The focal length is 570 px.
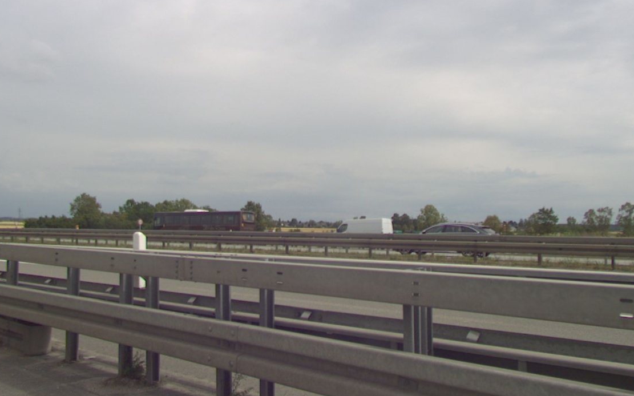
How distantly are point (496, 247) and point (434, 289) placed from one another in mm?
7339

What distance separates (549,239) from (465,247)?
2.53 m

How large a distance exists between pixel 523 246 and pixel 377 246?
16.7 ft

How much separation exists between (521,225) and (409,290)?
13.1m

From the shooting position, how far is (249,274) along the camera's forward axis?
607 inches

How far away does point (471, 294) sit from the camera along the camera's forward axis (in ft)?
37.3

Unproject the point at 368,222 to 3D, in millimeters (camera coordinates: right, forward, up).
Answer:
(4250, 47020, -1929)

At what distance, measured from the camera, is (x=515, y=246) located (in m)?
18.2

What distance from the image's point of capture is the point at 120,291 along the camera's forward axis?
38.2 ft

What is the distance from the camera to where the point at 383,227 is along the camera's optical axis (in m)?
46.2

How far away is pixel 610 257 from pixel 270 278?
9852 mm

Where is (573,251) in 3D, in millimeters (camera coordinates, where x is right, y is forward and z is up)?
(7541, 17322, -1556)

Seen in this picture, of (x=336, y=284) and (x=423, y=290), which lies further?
(x=336, y=284)

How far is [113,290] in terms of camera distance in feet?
39.3

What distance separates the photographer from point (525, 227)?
76.6 feet

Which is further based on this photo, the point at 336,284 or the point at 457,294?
the point at 336,284

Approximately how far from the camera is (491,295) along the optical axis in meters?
11.2

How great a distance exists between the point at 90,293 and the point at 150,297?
5.30 ft

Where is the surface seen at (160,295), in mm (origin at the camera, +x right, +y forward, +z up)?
(-3044, 10892, -1860)

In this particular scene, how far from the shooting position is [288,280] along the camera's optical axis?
45.7 feet
